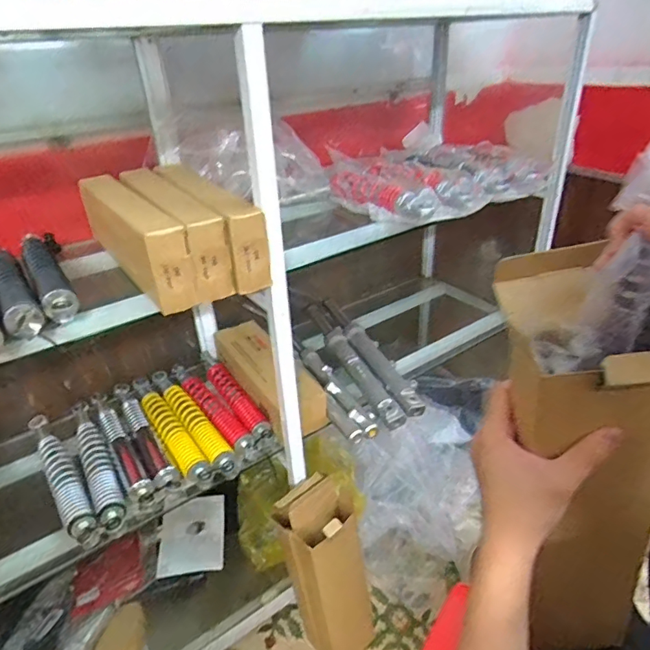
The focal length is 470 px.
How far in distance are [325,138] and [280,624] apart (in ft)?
3.824

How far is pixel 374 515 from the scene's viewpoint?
3.690ft

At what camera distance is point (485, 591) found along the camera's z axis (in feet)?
1.145

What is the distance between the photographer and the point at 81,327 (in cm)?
63.5

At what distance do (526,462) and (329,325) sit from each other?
0.905 metres

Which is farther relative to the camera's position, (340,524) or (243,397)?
(243,397)

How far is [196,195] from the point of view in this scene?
707 millimetres

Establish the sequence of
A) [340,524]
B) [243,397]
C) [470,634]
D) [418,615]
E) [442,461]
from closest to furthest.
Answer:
1. [470,634]
2. [340,524]
3. [243,397]
4. [418,615]
5. [442,461]

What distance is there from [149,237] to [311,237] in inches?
21.01

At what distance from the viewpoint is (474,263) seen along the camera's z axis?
5.764ft

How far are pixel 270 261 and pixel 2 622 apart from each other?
0.940m

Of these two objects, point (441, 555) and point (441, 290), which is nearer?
point (441, 555)

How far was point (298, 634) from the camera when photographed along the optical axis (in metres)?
1.048

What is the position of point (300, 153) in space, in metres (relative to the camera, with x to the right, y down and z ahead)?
(-0.049, -0.347, 0.956)

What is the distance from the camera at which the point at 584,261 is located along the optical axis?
378mm

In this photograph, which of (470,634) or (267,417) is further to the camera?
(267,417)

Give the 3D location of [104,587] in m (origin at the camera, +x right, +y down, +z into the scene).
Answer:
(-0.453, 0.540, 0.973)

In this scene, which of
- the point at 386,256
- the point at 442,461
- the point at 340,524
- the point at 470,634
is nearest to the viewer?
the point at 470,634

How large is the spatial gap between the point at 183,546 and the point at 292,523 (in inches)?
15.70

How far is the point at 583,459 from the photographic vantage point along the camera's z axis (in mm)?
344

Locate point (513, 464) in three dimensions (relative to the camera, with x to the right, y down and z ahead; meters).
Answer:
(0.143, 0.106, 0.359)

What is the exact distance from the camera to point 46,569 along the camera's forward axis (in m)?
0.723

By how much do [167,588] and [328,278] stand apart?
96.4 cm
